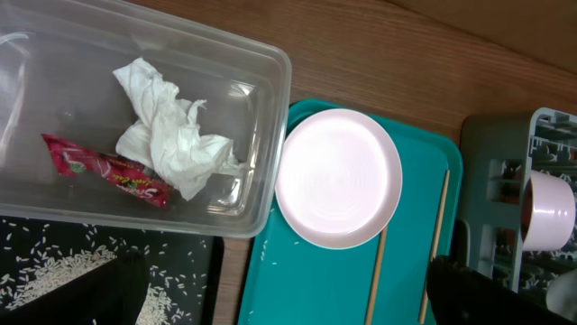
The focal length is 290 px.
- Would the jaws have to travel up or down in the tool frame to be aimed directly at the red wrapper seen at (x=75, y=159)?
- down
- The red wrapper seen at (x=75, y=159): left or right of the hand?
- left
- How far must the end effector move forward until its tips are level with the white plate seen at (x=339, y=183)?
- 28.4 cm
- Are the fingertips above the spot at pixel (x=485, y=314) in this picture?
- yes
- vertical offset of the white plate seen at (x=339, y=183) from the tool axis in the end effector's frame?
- down 13.2 cm
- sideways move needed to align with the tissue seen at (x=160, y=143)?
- left 13.3 cm
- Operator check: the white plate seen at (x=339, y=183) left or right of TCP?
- right
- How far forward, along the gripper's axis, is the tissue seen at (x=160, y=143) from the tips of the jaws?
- 20.8 cm
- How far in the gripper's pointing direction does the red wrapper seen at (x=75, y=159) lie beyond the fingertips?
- 20.1 cm
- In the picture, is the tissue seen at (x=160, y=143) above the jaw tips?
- yes
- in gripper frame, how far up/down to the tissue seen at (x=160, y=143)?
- down 4.1 cm
